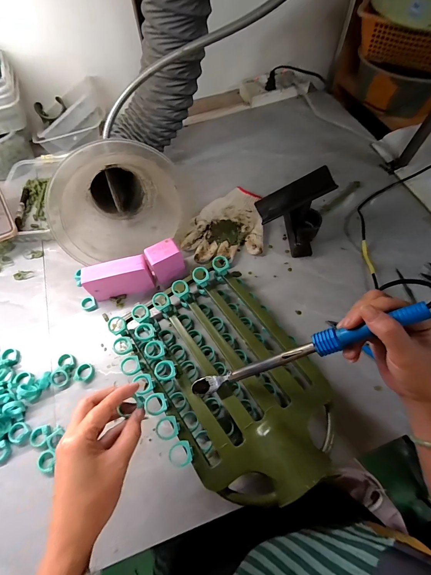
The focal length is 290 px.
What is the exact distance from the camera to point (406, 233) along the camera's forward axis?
0.56 m

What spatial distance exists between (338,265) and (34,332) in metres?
0.56

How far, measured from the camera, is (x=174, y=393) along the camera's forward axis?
43.1cm

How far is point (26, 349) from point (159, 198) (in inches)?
13.90

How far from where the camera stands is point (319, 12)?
0.78 meters

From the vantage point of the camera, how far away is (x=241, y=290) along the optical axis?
1.535ft

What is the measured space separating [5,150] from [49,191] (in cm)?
38.6

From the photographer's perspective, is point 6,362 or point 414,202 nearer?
point 6,362

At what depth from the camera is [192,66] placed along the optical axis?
0.52 meters

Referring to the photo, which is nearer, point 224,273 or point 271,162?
point 224,273

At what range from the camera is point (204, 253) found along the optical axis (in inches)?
21.63

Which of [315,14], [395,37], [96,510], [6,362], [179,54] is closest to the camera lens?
[96,510]

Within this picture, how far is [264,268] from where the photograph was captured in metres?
0.54

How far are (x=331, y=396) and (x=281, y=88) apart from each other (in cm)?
81.9

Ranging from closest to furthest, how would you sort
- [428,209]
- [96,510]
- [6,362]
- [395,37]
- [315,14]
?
1. [96,510]
2. [6,362]
3. [428,209]
4. [395,37]
5. [315,14]

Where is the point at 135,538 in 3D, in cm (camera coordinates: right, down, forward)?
(-10.3, 32.3, 36.8)

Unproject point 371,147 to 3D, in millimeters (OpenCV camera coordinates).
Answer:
(378, -340, 693)

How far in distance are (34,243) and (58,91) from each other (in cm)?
40.1

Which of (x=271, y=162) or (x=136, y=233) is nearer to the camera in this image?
(x=136, y=233)

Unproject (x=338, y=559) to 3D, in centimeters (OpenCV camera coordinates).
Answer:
(11.5, 25.3, 26.6)

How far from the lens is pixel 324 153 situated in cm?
69.0

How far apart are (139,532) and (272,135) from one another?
855mm

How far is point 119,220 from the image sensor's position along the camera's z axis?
1.890ft
